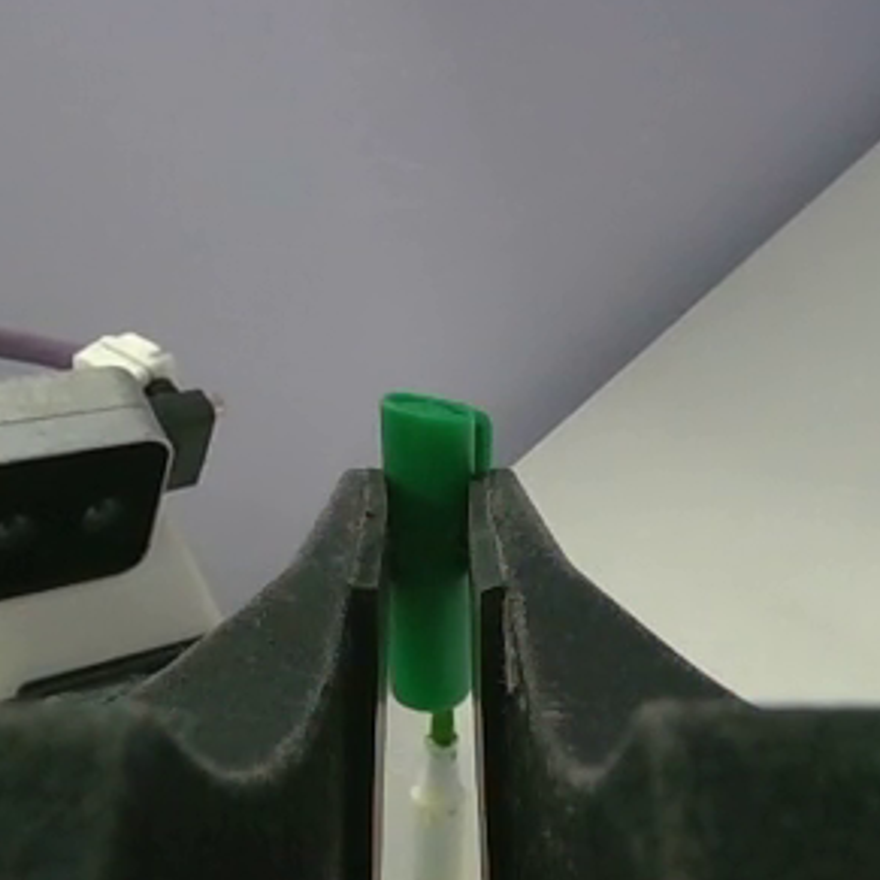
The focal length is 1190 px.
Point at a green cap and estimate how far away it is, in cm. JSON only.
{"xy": [436, 443], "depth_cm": 14.1}
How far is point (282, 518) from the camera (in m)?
0.821
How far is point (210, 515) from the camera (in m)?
0.804
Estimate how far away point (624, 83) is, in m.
0.832
